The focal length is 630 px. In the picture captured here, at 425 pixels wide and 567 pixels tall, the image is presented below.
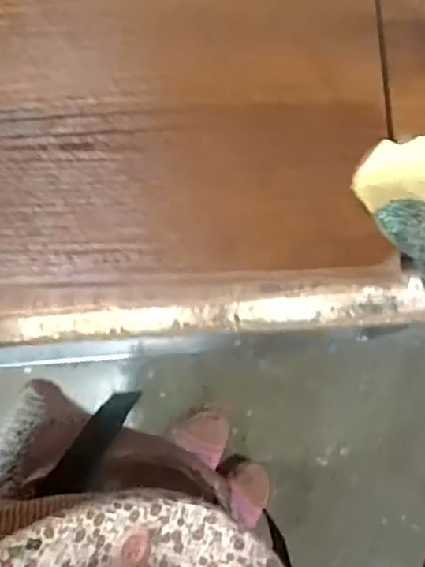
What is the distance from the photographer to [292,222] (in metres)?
0.277

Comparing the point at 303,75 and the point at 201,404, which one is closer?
the point at 303,75

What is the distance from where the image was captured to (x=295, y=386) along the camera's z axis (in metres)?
1.218

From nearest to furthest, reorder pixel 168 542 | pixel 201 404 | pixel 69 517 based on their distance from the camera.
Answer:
1. pixel 69 517
2. pixel 168 542
3. pixel 201 404

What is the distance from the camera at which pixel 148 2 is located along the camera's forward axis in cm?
29.7

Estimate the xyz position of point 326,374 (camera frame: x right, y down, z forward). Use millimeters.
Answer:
(218, 166, 1206)

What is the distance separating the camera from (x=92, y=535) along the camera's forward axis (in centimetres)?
27.4

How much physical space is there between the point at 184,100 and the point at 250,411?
3.253ft

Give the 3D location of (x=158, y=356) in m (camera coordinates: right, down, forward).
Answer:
(-0.094, 0.127, 1.219)

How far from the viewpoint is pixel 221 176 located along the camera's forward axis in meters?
0.281

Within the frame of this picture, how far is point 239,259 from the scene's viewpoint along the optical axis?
28.0cm

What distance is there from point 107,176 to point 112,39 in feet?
0.227

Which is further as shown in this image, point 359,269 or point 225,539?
point 225,539

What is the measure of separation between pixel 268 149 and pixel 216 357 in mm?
945

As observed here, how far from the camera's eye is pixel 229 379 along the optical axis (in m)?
1.210

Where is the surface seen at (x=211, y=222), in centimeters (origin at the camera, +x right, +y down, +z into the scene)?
(0.0, -2.8, 28.1)

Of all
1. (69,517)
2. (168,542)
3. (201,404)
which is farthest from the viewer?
(201,404)

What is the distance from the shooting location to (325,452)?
1204 millimetres

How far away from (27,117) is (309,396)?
3.292 ft

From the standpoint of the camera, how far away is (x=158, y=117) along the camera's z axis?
287mm

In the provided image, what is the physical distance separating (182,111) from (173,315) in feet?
0.513

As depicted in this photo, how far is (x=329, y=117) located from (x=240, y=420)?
0.996 m
